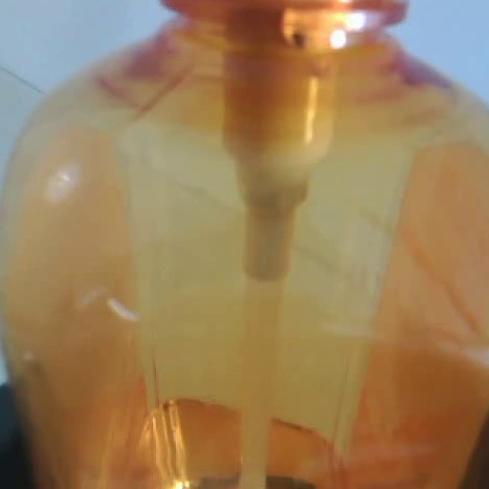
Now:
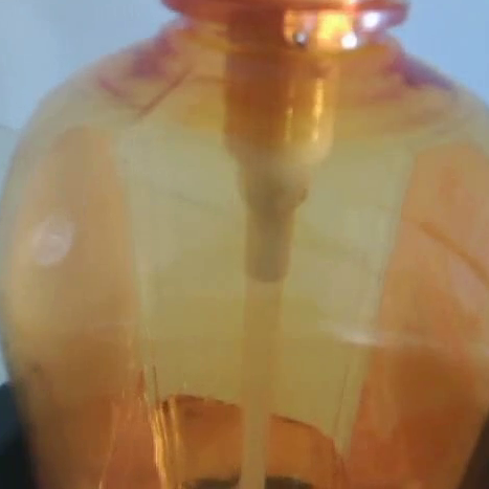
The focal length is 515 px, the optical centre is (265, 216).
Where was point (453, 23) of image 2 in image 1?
out of view
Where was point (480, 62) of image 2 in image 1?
out of view
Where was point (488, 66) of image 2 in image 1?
out of view
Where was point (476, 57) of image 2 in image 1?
out of view
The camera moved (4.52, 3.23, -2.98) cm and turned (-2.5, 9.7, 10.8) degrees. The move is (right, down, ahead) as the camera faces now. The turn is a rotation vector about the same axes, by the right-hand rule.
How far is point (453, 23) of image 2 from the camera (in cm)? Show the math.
Same point in image 1: out of view, so can't triangulate
Depth by eye ≈ 42.6 cm
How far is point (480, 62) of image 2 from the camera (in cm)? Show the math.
Same point in image 1: out of view, so can't triangulate
Depth by eye ≈ 44.5 cm
